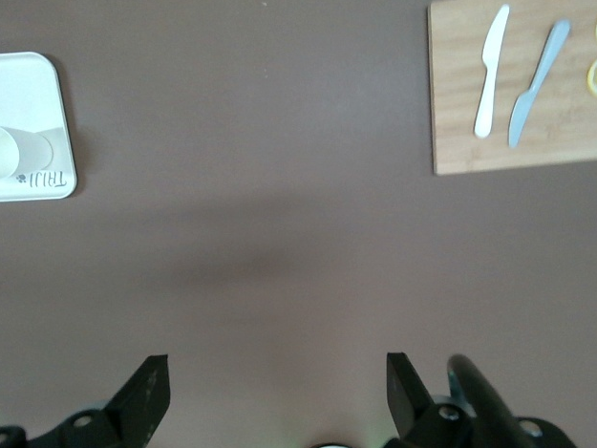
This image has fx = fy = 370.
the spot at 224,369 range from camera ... 65.3 centimeters
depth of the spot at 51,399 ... 68.7 centimeters
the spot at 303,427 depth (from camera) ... 67.0 centimeters
